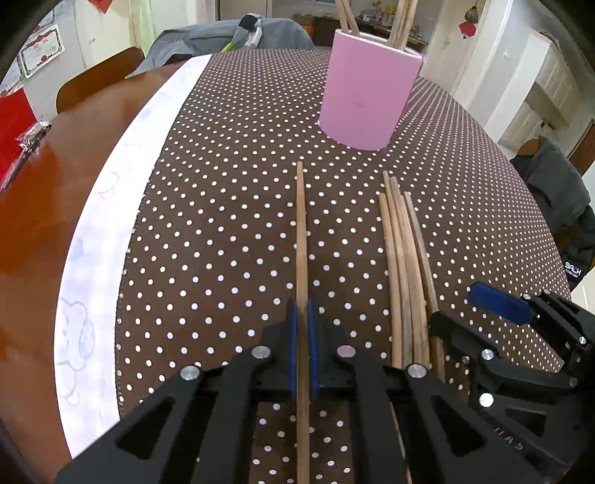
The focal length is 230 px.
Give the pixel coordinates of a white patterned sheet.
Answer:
(97, 260)

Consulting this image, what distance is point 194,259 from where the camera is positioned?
129 mm

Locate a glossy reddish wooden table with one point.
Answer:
(33, 223)

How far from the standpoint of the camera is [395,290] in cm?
12.9

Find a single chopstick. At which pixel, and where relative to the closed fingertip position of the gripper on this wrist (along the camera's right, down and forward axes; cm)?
[301, 238], offset (0.1, -4.1, 0.8)

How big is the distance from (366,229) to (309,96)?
0.652 ft

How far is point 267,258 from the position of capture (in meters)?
0.14

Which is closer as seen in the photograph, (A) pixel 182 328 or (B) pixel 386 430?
(B) pixel 386 430

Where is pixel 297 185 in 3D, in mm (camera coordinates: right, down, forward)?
(-2, -46, 162)

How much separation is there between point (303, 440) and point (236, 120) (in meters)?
0.26

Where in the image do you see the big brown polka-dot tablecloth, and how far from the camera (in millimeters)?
[231, 208], 149 millimeters

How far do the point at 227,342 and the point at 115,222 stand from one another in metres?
0.13

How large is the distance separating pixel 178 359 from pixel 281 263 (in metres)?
0.08

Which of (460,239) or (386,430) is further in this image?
(460,239)

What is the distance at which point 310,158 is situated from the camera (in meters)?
0.18

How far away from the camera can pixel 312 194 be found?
0.529 feet

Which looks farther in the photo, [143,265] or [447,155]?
[447,155]

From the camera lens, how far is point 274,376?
6.8 centimetres

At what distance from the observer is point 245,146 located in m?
0.18

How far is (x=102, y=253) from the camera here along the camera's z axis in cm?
12.1

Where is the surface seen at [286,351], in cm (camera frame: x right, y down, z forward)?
(-0.5, 3.9, 8.0)
